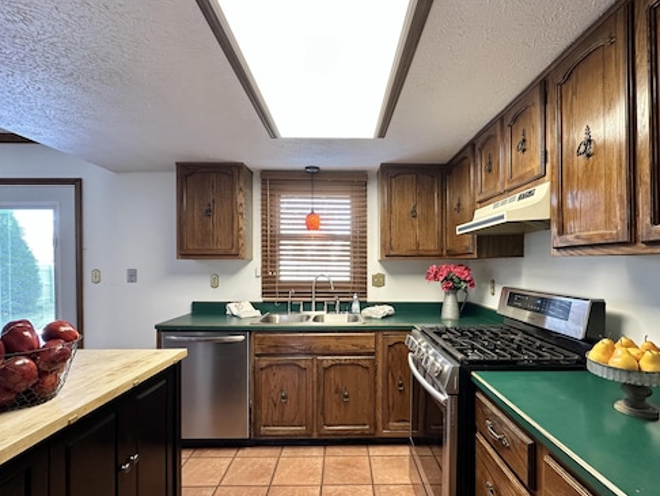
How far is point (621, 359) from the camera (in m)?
1.01
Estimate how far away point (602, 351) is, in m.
1.07
